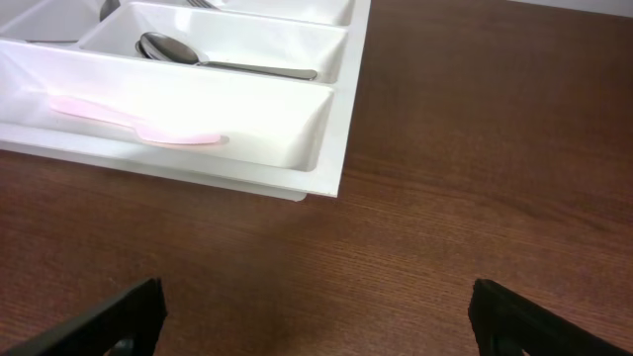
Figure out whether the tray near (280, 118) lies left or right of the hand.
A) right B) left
B) left
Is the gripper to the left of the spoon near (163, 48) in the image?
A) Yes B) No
B) No
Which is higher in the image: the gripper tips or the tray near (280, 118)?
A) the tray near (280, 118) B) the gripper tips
A) the tray near (280, 118)
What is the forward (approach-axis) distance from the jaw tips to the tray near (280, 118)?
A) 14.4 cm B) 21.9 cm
B) 21.9 cm
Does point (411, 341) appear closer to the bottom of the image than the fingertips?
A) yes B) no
A) yes
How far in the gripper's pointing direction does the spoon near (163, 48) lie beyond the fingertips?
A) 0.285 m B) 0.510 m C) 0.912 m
A) 0.285 m
